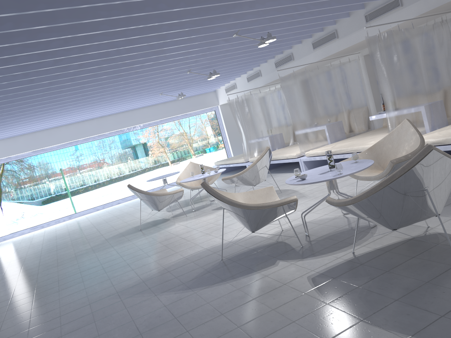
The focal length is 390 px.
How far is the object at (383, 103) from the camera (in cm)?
649.3
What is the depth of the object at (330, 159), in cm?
365.0
